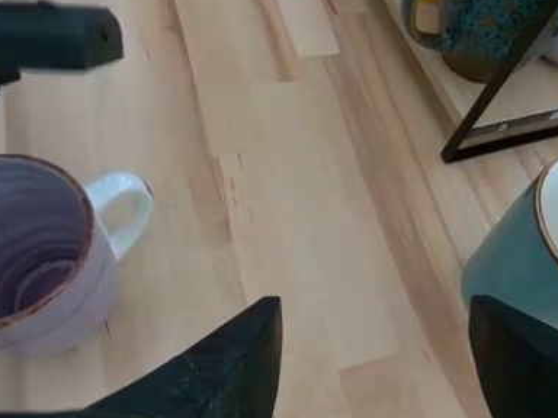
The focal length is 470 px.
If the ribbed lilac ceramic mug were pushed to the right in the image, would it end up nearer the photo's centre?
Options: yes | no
yes
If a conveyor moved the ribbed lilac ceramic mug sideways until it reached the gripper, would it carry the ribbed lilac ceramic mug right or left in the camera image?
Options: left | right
right
